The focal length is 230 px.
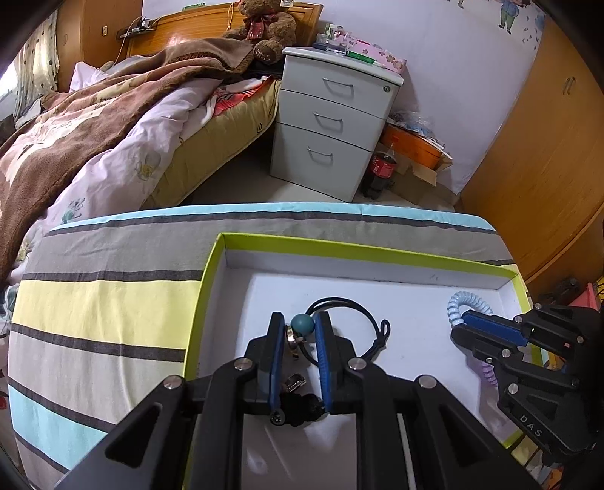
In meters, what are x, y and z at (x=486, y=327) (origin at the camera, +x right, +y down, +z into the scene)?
(0.136, 0.050, 0.123)

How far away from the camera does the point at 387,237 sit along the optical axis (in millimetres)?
190

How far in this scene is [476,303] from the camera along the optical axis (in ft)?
0.521

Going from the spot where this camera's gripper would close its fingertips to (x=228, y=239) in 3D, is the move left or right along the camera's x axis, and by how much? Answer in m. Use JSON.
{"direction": "left", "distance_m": 0.040}

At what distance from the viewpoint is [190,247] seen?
0.152 meters

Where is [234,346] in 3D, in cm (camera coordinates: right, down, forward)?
(-3.6, 4.9, 12.0)

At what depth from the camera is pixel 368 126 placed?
680 mm

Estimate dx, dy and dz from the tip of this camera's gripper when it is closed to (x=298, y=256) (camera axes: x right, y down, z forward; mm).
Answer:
(0, -37, 10)

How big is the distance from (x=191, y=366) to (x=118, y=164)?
1.245 ft

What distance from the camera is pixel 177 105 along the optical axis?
393 mm

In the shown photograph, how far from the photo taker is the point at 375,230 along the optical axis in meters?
0.191

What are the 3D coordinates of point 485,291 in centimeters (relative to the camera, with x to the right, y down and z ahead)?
(19.2, 3.3, 18.0)

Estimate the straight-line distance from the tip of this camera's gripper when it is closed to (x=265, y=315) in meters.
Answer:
0.020

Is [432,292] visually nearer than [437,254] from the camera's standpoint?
Yes

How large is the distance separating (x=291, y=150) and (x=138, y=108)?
619 millimetres

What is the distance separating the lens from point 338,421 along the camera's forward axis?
0.342 ft

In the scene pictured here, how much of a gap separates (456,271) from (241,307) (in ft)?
0.539

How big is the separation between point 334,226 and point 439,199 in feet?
4.396

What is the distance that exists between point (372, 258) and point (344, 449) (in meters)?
0.118

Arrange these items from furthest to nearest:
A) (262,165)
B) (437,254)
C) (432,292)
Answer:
(262,165)
(437,254)
(432,292)

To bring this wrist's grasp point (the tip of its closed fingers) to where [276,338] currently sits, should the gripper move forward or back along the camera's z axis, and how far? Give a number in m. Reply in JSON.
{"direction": "back", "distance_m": 0.036}

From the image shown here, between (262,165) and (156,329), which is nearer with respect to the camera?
(156,329)

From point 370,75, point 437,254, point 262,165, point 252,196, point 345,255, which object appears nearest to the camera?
point 345,255

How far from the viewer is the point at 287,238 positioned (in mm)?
130

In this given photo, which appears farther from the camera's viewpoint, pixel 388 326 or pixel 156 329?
pixel 388 326

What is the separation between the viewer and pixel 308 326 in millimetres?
121

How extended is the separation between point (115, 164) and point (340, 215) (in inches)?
14.65
